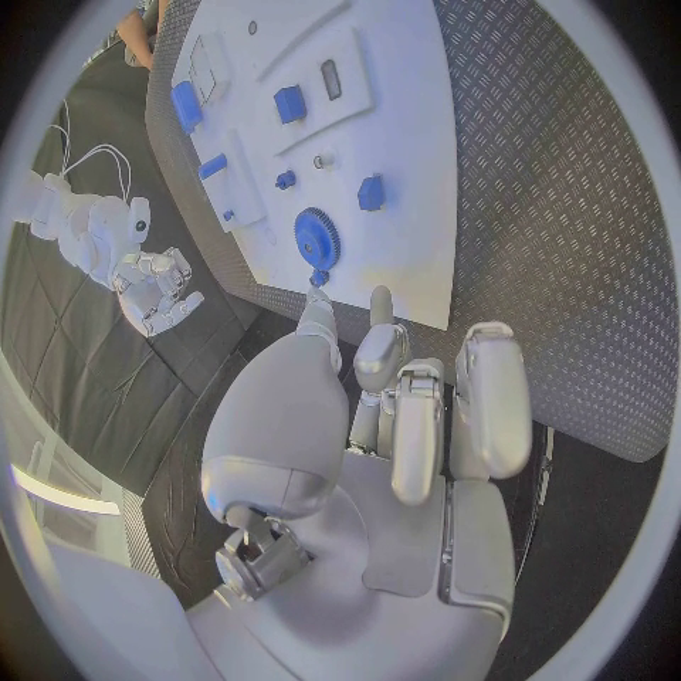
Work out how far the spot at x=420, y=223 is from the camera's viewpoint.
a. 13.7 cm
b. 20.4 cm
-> a
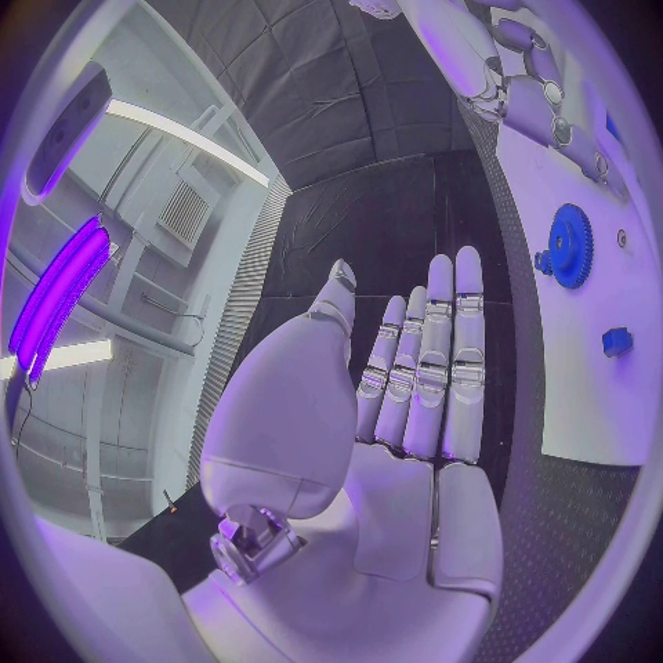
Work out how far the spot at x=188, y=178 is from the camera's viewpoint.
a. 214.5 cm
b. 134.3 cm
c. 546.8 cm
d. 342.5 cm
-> b
